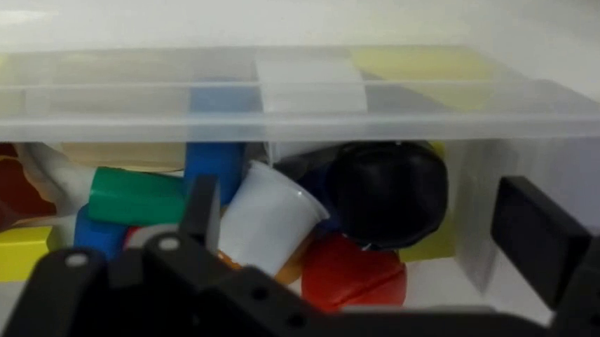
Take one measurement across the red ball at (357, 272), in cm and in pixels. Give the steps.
Physical span ≈ 5.7 cm
Endpoints: (301, 272), (406, 272)
Apparent span = 406 − 301 = 105 px
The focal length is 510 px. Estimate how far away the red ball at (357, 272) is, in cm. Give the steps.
Distance from the camera = focal length × physical span ÷ apparent span = 510 × 5.7 ÷ 105 = 27.7 cm
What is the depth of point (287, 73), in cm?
22.4
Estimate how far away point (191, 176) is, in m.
0.247
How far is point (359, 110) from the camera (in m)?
0.151
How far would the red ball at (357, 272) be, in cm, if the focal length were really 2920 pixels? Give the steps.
Distance from the camera = focal length × physical span ÷ apparent span = 2920 × 5.7 ÷ 105 = 158.5 cm
